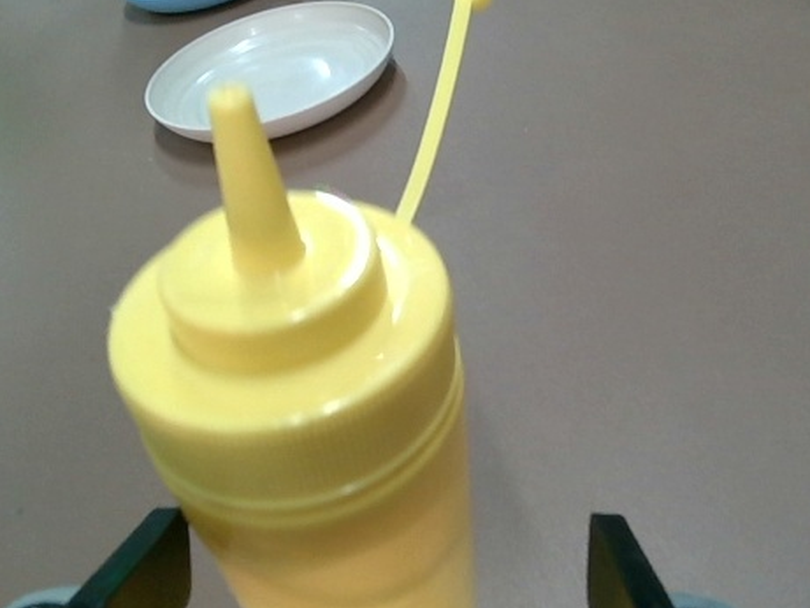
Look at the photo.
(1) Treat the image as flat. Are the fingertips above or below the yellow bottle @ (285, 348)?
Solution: In the image, the fingertips are below the yellow bottle @ (285, 348).
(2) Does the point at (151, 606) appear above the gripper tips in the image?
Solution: No.
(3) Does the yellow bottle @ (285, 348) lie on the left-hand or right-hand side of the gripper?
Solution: Left, no doubt.
